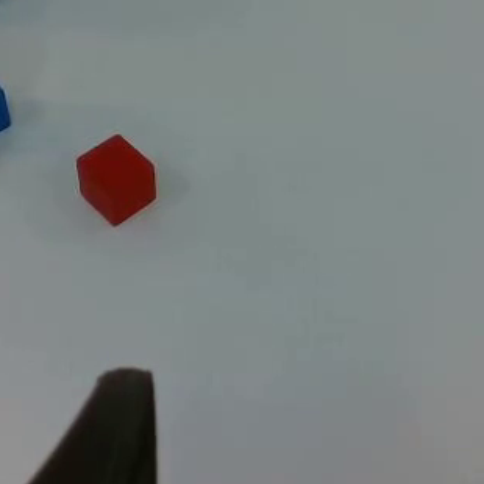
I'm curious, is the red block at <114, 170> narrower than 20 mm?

no

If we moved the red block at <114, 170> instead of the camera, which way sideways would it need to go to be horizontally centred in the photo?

right

